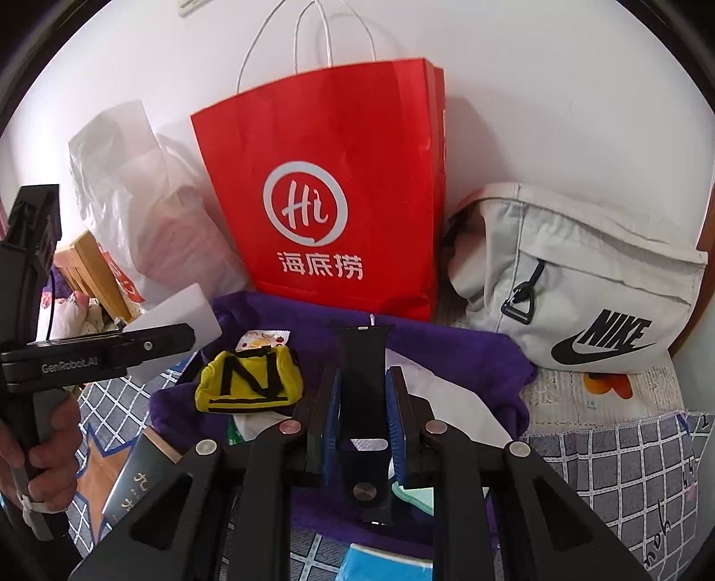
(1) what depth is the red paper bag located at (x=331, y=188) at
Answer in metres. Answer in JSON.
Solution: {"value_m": 0.212}
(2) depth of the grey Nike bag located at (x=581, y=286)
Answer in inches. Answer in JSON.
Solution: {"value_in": 7.4}
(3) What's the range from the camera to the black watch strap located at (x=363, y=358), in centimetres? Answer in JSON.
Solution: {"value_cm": 12.6}
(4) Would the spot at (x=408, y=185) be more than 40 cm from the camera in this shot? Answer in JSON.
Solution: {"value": false}
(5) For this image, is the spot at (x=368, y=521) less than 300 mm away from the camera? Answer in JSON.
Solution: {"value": true}
